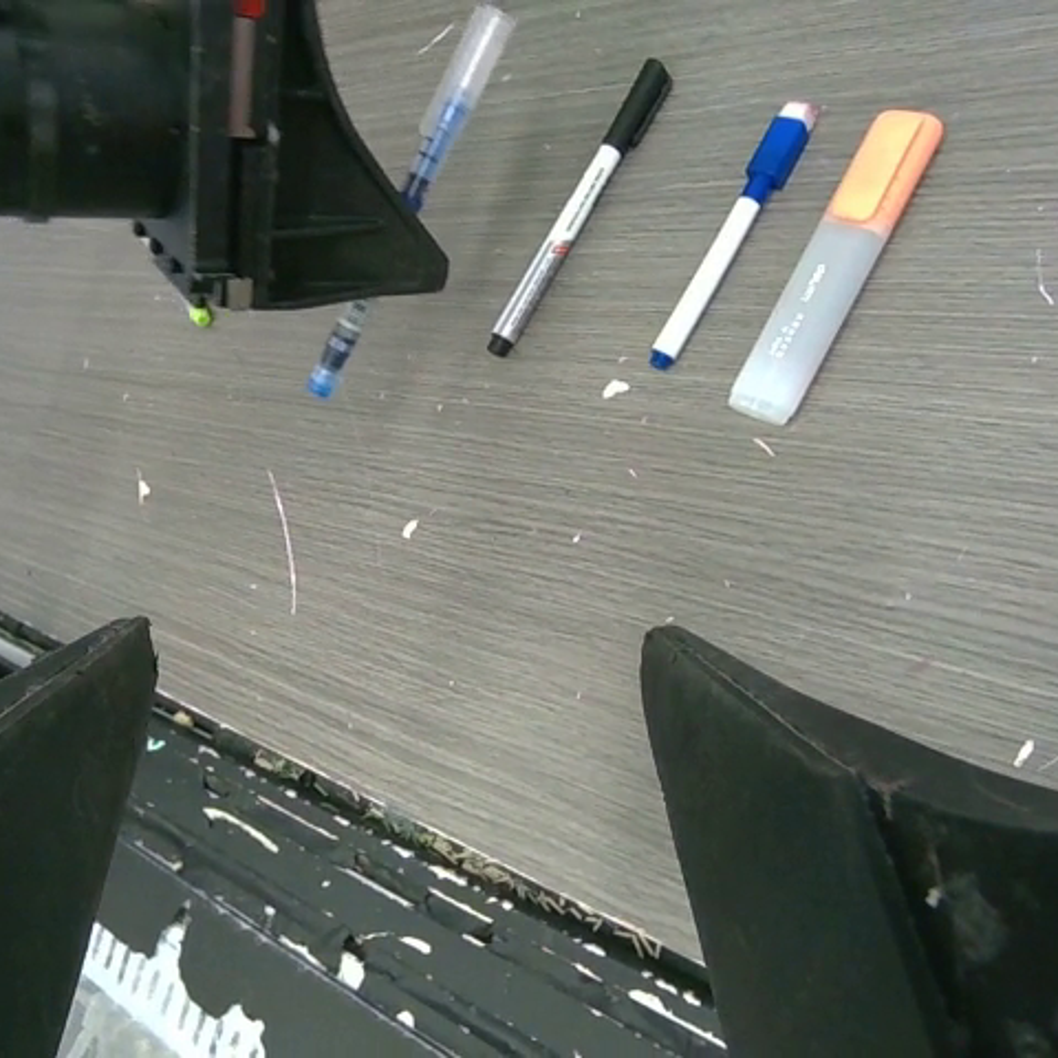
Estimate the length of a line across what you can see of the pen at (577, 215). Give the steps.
Actual span ≈ 13.8 cm
Edges: (498, 353), (663, 67)
Span in the image = √((663 − 498)² + (353 − 67)²) = 330 px
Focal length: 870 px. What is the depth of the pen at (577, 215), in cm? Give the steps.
Depth = focal length × actual span / span in the image = 870 × 13.8 / 330 = 36.4 cm
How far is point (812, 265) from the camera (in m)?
0.302
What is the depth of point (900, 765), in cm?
8.4
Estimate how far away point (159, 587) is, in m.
0.470
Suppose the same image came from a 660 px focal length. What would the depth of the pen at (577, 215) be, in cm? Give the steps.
Depth = focal length × actual span / span in the image = 660 × 13.8 / 330 = 27.6 cm
